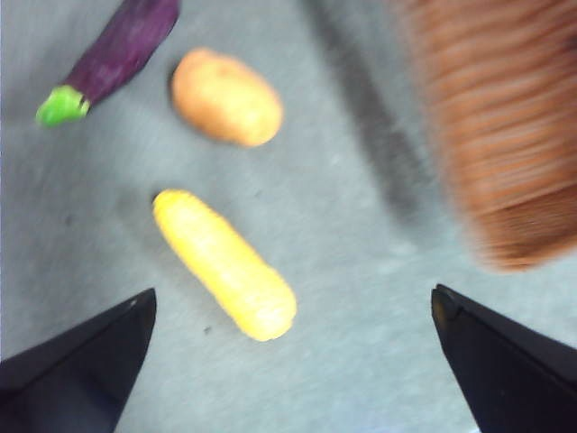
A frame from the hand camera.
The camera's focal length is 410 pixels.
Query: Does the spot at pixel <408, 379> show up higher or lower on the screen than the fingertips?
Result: In the photo, the spot at pixel <408, 379> appears lower than the fingertips.
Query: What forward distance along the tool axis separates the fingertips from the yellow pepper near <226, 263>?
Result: 143 mm in the pointing direction.
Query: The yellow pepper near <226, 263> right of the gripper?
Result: No
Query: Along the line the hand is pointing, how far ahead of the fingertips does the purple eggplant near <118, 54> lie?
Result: Roughly 220 mm ahead of the tips.
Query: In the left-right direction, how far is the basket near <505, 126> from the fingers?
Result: My estimate is 189 mm to the right.
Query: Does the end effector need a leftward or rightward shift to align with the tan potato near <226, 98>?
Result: That's left.
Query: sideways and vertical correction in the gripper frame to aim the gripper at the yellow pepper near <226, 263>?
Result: To center the yellow pepper near <226, 263> on the tool axis, the gripper moves 48 mm to the left and 60 mm down.
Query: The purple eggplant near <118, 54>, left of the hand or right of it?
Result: Left, judging by the image.
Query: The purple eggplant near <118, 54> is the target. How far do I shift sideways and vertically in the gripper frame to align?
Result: It's 134 mm to the left and 78 mm up in the gripper's frame.
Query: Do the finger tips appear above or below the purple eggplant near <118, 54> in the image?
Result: In the image, the finger tips are below the purple eggplant near <118, 54>.
